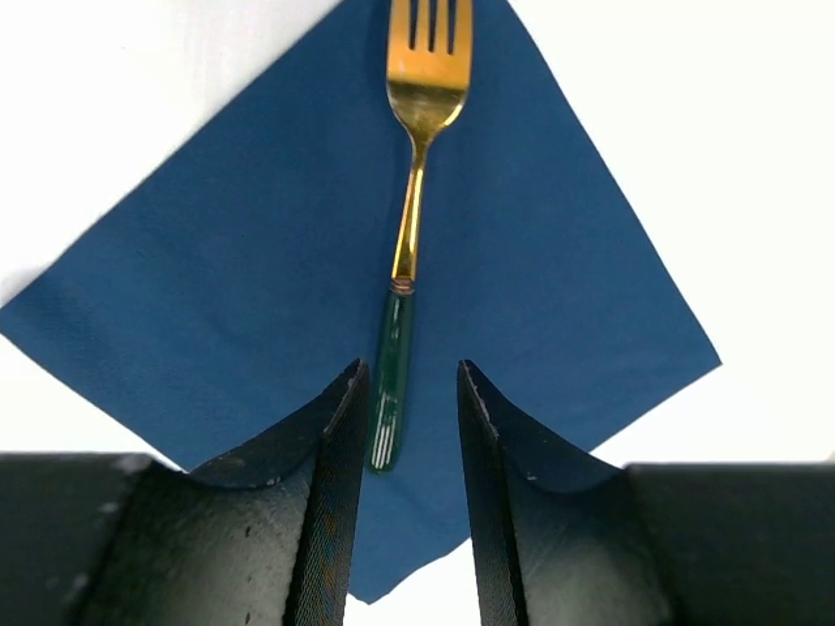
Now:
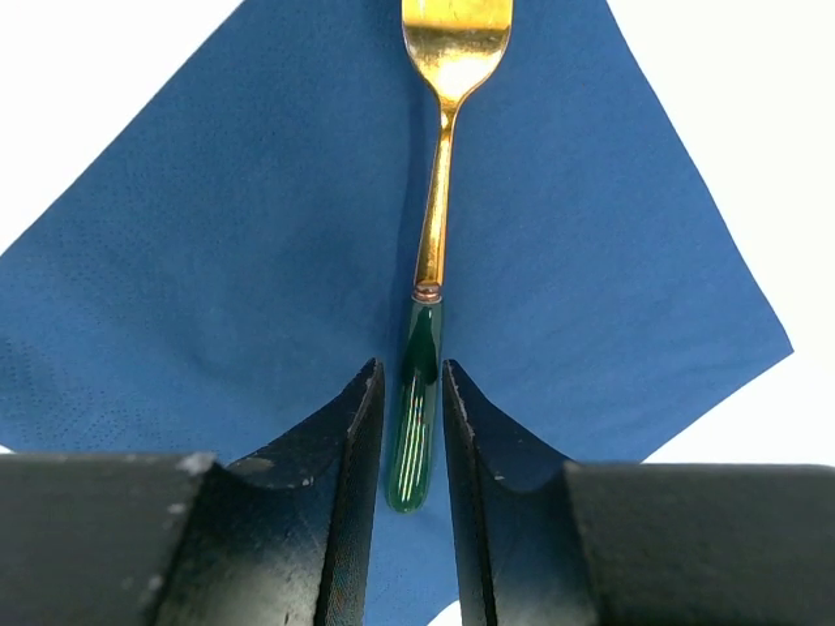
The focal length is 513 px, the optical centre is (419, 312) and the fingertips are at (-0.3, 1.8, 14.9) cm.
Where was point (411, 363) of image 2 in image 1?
[385, 342]
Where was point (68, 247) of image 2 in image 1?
[132, 231]
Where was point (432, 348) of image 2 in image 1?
[405, 331]
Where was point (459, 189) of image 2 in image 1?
[431, 206]
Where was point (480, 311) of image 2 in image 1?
[447, 304]
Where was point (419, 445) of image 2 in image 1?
[391, 418]
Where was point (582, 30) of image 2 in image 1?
[531, 90]
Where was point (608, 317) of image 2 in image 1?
[556, 320]
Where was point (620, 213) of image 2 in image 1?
[564, 234]
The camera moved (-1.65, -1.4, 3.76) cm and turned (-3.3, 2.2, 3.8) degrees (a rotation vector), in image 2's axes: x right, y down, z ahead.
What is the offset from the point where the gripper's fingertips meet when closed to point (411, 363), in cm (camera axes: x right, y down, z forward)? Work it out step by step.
In image 1: (385, 342)
Lens distortion: small
Without the rotation = (385, 342) rotated by (3.3, -2.2, -3.8) degrees = (366, 315)
Disparity in y = 315 - 363 = -48 px
Pixels from centre = 315 - 312 = 3 px
Depth = (focal length * move down - pixels from centre * move ahead) / disparity = (513 * (-1.4) - 3 * 3.76) / (-48) = (-718.2 - 11.28) / (-48) = -729.48 / (-48) = 15.2 cm
Right of the camera = (x - centre x) * depth / focal length = (411 - 419) * 15.2 / 513 = -0.2 cm
Down from the camera = (y - centre y) * depth / focal length = (363 - 312) * 15.2 / 513 = 1.5 cm
From the fingertips = (right, down, depth) - fingertips = (-0.2, 1.5, 15.2) - (-0.3, 1.8, 14.9) = (0.1, -0.3, 0.3) cm
Between the fingers? yes
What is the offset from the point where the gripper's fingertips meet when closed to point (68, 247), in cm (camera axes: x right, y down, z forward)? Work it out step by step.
In image 1: (132, 231)
Lens distortion: small
Without the rotation = (132, 231) rotated by (3.3, -2.2, -3.8) degrees = (97, 219)
Disparity in x = 97 - 68 = 29 px
Pixels from centre = 97 - 419 = -322 px
Depth = (focal length * move right - pixels from centre * move ahead) / disparity = (513 * (-1.65) - (-322) * 3.76) / 29 = (-846.45 - (-1210.72)) / 29 = 364.27 / 29 = 12.6 cm
Right of the camera = (x - centre x) * depth / focal length = (68 - 419) * 12.6 / 513 = -8.6 cm
Down from the camera = (y - centre y) * depth / focal length = (247 - 312) * 12.6 / 513 = -1.6 cm
From the fingertips = (right, down, depth) - fingertips = (-8.6, -1.6, 12.6) - (-0.3, 1.8, 14.9) = (-8.3, -3.4, -2.3) cm
Between the fingers? no
